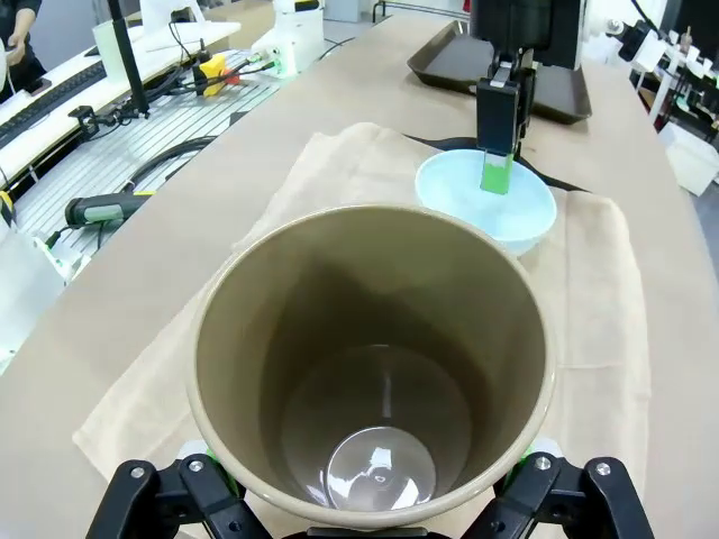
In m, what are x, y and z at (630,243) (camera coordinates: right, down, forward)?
(0.275, -0.037, 0.360)

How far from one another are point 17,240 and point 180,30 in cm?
104.0

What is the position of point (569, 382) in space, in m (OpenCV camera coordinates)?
(0.141, 0.072, 0.252)

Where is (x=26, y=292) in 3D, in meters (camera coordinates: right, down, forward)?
(-0.410, 0.017, 0.372)

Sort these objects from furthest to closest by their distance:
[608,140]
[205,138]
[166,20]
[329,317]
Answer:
[166,20] → [205,138] → [608,140] → [329,317]

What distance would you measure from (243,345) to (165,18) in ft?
3.524

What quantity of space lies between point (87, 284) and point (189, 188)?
145mm

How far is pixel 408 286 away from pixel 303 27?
884 mm

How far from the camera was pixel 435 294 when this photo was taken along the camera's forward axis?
14.0 cm

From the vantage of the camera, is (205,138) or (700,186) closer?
(205,138)

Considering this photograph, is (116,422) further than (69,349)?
No

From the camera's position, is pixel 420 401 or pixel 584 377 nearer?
pixel 420 401

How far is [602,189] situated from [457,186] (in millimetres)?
226

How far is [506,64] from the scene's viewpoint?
0.811 feet

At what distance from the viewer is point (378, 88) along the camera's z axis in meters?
0.548

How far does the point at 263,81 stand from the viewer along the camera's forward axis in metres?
0.866

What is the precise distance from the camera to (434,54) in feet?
2.095

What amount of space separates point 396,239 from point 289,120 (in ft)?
1.337

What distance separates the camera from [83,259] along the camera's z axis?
50.5cm

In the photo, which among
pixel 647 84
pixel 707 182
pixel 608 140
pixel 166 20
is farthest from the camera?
pixel 647 84

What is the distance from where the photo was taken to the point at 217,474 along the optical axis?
0.088 metres

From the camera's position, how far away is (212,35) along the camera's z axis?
1.015 m

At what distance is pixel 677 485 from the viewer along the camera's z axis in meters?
0.204
